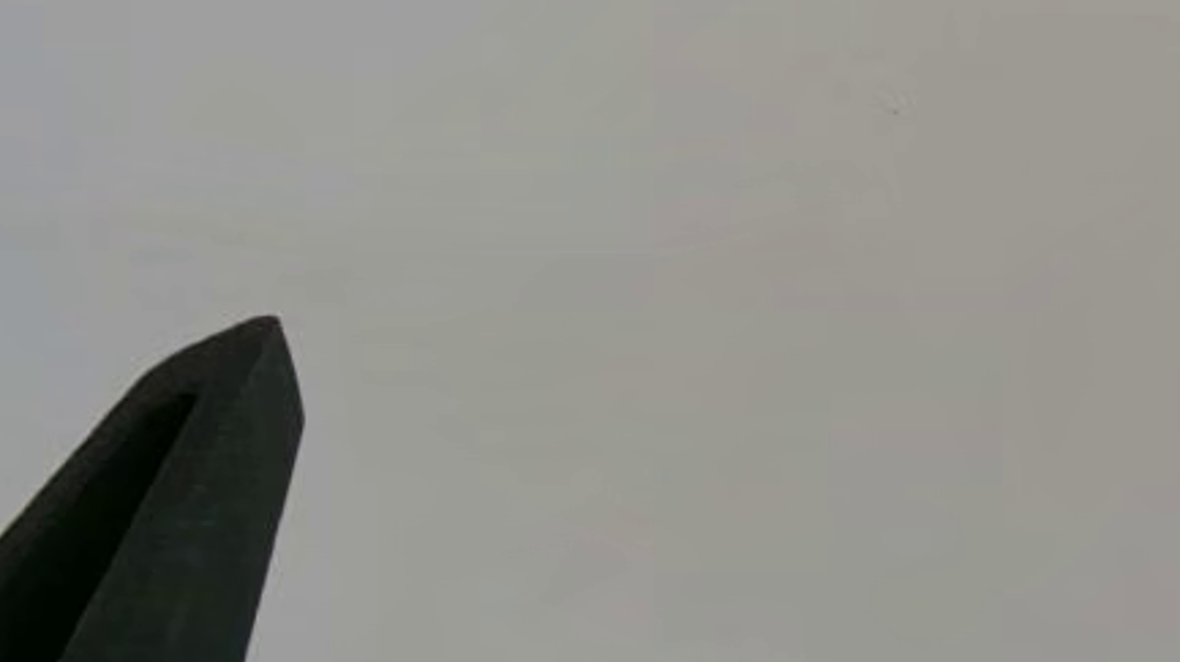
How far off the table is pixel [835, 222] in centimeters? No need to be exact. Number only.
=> 0
